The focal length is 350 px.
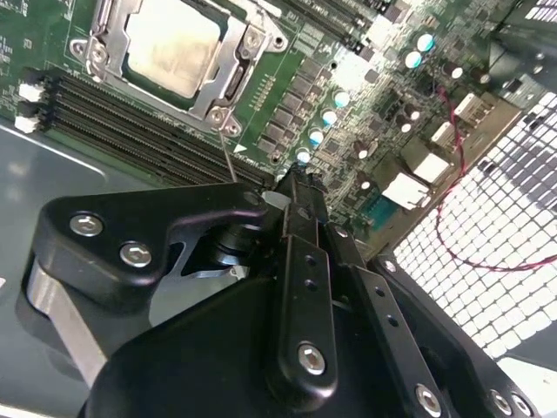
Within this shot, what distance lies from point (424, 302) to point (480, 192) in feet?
0.306

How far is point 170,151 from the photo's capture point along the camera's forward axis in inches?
8.52

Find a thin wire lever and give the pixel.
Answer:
(226, 152)

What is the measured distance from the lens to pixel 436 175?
0.192m

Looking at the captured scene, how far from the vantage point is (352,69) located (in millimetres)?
189

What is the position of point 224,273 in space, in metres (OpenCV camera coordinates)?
(-0.017, 0.021, 0.109)

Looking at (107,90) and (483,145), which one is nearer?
(483,145)

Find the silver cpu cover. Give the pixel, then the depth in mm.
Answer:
(237, 83), 190 mm

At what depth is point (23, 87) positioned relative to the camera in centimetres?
18.1

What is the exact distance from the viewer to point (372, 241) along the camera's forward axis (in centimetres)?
23.1

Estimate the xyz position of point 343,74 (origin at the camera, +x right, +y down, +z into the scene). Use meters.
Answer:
(0.037, -0.074, 0.190)

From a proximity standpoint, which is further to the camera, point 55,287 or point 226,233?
point 226,233

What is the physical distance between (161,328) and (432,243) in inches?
6.26

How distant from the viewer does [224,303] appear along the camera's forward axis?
0.243 feet

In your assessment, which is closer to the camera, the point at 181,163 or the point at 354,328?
the point at 354,328

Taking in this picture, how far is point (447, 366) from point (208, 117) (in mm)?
167

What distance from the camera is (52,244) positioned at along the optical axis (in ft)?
0.212

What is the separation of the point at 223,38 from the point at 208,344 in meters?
0.160

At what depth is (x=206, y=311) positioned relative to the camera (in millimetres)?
70
